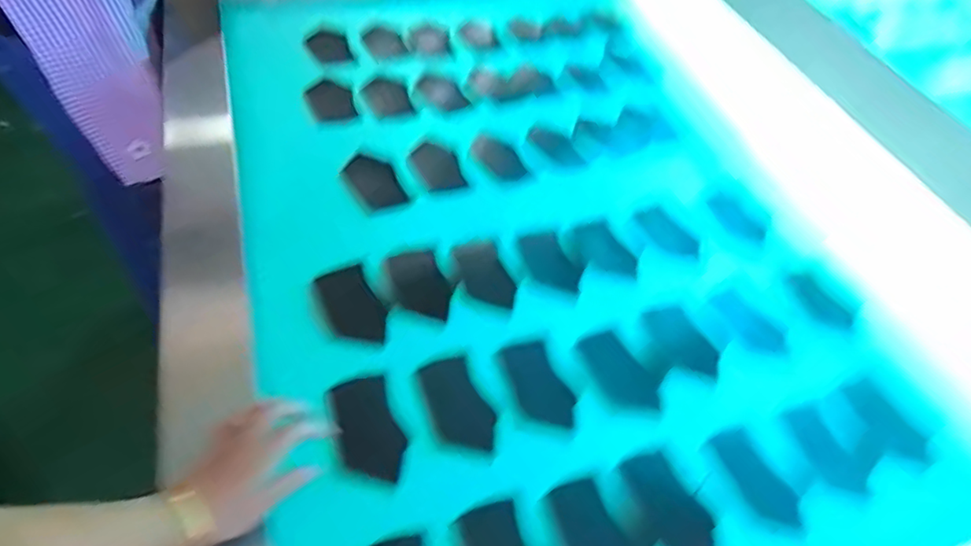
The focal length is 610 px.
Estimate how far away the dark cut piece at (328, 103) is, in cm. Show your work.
Endpoints: (304, 97), (352, 97)
Actual size ≈ 8.0 cm
Size in the image = 352 - 304 = 48 px
Distance from the camera = focal length × actual size / size in the image = 610 × 8.0 / 48 = 101.7 cm
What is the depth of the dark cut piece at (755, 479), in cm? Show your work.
Endpoints: (718, 434), (797, 527)
Actual size ≈ 13.4 cm
Size in the image = √((797 - 718)² + (527 - 434)²) = 122 px
Distance from the camera = focal length × actual size / size in the image = 610 × 13.4 / 122 = 67.0 cm
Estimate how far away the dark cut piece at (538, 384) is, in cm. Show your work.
Endpoints: (516, 344), (565, 427)
Actual size ≈ 11.3 cm
Size in the image = √((565 - 516)² + (427 - 344)²) = 96 px
Distance from the camera = focal length × actual size / size in the image = 610 × 11.3 / 96 = 71.8 cm
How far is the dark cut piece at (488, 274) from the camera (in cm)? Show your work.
Endpoints: (473, 241), (509, 309)
Actual size ≈ 10.3 cm
Size in the image = √((509 - 473)² + (309 - 241)²) = 77 px
Distance from the camera = focal length × actual size / size in the image = 610 × 10.3 / 77 = 81.6 cm
